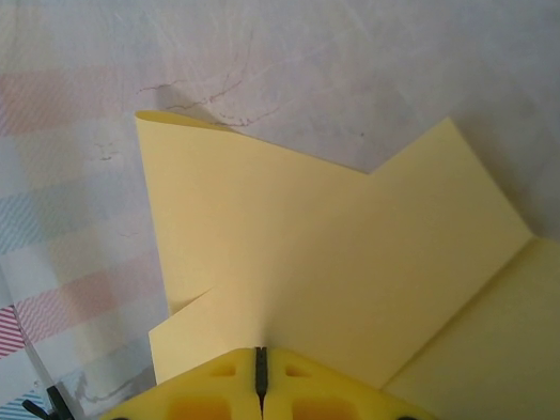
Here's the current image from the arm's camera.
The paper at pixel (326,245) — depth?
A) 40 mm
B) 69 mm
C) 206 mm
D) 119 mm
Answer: B) 69 mm
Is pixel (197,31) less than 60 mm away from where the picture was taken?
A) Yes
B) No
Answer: B) No
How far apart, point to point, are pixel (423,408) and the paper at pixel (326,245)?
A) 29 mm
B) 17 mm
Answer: A) 29 mm
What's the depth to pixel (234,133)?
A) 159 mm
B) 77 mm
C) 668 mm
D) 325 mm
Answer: B) 77 mm
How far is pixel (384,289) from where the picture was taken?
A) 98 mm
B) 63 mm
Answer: B) 63 mm
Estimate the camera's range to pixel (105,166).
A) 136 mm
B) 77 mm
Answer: A) 136 mm
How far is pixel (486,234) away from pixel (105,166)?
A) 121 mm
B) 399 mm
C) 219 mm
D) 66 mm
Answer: A) 121 mm
